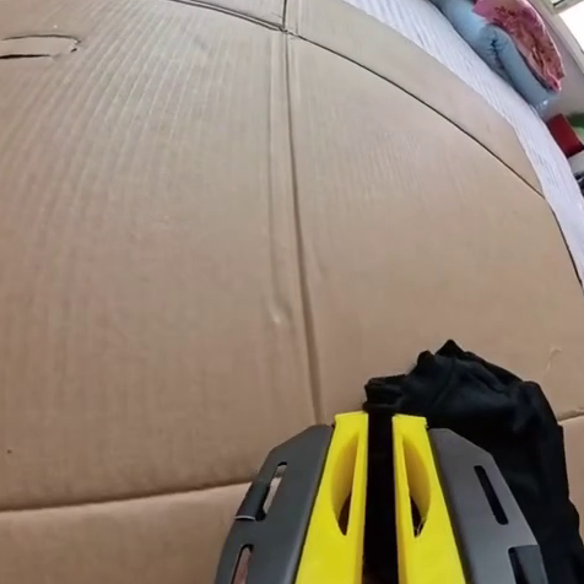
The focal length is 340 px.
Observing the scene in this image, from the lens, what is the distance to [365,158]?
0.486 metres

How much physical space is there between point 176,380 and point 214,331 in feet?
0.162

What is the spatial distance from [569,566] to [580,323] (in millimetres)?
707

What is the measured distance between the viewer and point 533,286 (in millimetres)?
618

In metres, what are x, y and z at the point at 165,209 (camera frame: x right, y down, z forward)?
(-0.112, -0.077, 0.307)

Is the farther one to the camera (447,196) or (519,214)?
(519,214)

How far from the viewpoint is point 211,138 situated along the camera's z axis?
37.2 cm

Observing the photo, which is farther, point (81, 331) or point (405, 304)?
point (405, 304)

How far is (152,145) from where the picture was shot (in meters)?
0.335

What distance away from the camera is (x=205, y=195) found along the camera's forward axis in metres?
0.333

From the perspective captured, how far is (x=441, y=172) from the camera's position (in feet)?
1.951

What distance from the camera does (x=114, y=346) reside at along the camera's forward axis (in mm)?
236

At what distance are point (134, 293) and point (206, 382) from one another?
0.289 ft

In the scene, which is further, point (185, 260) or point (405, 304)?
point (405, 304)

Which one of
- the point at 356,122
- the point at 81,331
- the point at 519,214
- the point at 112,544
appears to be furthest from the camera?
the point at 519,214

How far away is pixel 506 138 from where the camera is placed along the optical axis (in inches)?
39.09

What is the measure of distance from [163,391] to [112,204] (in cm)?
16.8

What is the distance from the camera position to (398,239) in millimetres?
444

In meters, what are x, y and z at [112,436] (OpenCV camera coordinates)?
(-0.126, 0.085, 0.208)

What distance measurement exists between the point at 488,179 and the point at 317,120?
475mm

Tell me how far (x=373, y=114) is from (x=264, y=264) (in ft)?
1.294

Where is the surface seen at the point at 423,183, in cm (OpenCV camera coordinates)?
(20.2, -18.8, 54.5)

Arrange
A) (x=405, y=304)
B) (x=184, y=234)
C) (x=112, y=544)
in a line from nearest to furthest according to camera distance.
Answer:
(x=112, y=544)
(x=184, y=234)
(x=405, y=304)
